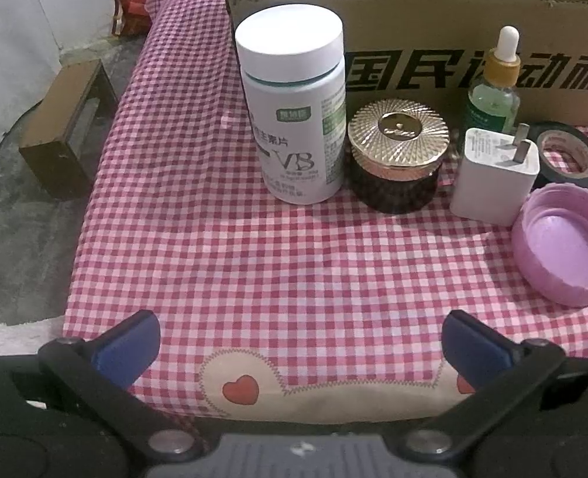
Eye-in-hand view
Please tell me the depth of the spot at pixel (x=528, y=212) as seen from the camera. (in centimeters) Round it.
Estimated at 22 cm.
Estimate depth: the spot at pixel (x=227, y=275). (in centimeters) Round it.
That's 24 cm.
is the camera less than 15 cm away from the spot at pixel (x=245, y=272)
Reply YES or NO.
NO
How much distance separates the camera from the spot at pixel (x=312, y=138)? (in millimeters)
I'd say 222 mm.
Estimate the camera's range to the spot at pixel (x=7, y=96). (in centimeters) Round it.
That's 108 cm.
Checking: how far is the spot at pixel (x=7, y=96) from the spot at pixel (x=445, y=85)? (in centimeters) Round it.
Roughly 131 cm in a straight line.
